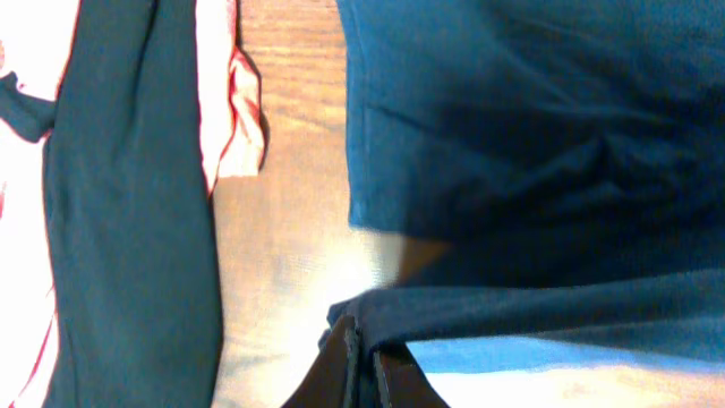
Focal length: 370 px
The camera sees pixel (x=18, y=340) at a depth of 316 mm.
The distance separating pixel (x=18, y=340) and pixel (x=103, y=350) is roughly 84 mm.
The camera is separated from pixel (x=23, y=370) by 314 mm.
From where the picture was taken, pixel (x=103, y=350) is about 303 mm away.
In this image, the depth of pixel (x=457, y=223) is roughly 266 mm.
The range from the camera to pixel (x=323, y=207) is 294 mm.
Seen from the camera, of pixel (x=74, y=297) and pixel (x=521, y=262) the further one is pixel (x=74, y=297).
